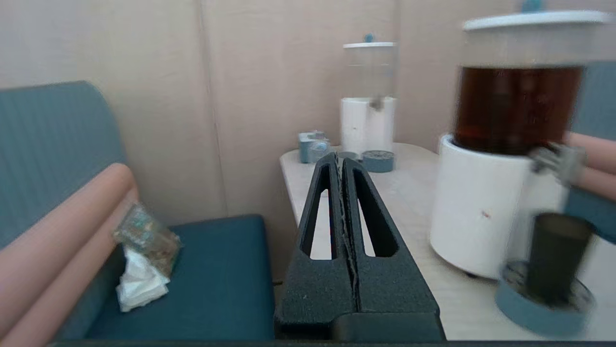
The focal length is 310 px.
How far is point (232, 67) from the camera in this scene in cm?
127.9

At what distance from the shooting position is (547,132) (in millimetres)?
480

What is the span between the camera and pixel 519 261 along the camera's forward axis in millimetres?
542

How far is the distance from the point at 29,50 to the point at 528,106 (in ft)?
4.87

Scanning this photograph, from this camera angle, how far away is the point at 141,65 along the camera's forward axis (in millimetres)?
1194

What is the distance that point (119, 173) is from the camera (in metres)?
1.11

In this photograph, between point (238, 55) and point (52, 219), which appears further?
point (238, 55)

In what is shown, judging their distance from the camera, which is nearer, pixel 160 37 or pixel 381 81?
pixel 160 37

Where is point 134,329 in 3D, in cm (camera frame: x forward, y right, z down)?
(86.1, -48.3, 42.4)

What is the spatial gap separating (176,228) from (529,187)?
131.3cm

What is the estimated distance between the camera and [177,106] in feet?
4.20

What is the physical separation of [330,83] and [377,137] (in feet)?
1.26

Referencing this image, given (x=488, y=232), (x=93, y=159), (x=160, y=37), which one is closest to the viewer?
(x=488, y=232)

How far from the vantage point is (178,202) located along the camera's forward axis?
4.712ft

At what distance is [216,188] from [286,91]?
1.782ft

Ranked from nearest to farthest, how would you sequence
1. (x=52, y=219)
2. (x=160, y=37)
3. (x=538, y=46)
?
(x=538, y=46) → (x=52, y=219) → (x=160, y=37)

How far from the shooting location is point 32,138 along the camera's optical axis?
78.0 cm

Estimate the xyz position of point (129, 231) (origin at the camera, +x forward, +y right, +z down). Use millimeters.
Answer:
(1004, -578, 177)

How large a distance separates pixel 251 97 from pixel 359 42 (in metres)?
0.53

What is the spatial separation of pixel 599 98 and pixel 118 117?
1776 mm

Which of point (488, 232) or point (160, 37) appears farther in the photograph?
point (160, 37)

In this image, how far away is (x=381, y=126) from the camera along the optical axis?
1.16m

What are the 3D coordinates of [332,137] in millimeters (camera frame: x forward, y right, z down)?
(1492, 112, -188)
